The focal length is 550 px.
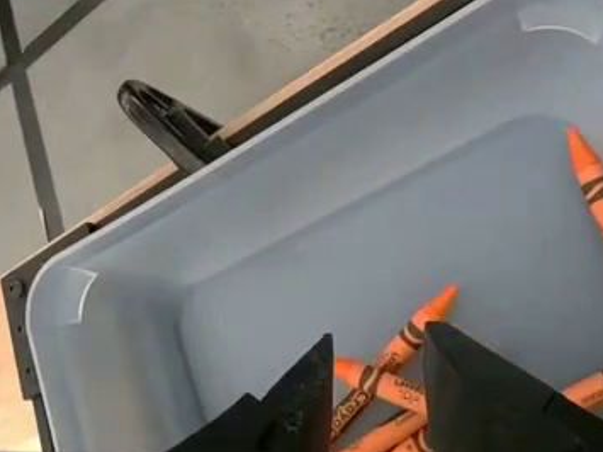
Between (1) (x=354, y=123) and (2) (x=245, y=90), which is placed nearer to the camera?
(1) (x=354, y=123)

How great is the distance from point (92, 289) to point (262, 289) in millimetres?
62

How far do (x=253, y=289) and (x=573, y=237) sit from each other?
11.5 cm

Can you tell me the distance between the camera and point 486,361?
0.085 metres

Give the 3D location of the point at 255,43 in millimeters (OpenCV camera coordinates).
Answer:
(-107, -425, 1311)

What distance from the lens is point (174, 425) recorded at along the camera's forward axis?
0.203 meters

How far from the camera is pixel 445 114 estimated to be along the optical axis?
0.170m

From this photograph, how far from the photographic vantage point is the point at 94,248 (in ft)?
0.572

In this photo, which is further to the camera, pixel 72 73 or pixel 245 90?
pixel 72 73

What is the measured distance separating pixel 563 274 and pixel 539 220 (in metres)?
0.019

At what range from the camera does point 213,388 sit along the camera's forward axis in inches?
8.44

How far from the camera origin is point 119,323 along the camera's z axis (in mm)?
204

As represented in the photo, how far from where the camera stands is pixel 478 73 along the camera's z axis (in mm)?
154

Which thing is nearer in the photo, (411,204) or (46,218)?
(411,204)

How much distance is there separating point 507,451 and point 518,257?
118 millimetres

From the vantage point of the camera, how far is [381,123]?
160mm

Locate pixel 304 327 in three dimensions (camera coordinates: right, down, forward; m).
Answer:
(0.001, 0.038, 0.204)
